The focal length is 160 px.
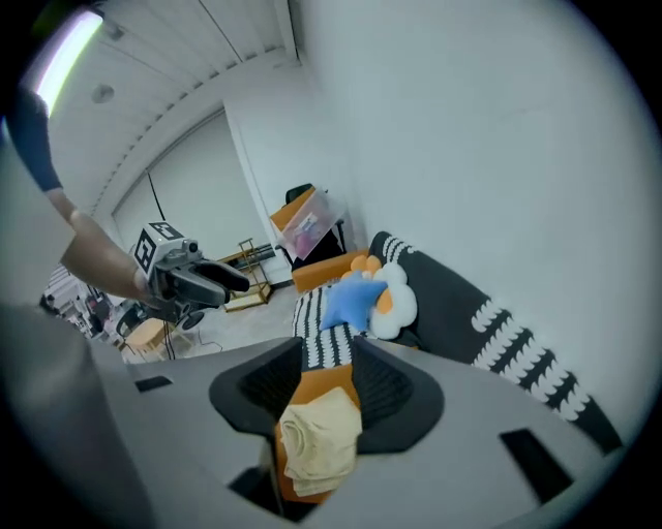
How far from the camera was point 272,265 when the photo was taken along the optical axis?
2065mm

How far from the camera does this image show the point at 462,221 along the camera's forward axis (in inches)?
12.78

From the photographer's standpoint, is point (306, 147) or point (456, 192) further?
point (306, 147)

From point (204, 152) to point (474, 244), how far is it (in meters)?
2.801

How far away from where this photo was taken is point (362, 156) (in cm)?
91.6

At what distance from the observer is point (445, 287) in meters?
0.399

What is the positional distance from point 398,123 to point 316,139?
138.4 centimetres

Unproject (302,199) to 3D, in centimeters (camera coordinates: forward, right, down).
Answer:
(148.3, -28.6, -62.1)

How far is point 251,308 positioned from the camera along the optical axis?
1.876 metres

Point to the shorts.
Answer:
(319, 439)

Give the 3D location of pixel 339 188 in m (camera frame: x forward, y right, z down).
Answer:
(1.649, 0.097, -0.824)

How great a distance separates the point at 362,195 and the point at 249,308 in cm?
190.6

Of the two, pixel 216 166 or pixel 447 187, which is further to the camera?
pixel 216 166

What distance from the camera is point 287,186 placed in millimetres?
1641

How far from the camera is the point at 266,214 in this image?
69.17 inches

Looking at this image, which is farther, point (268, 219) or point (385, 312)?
point (268, 219)

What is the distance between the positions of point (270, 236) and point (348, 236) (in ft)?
3.155

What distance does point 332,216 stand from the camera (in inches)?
52.52
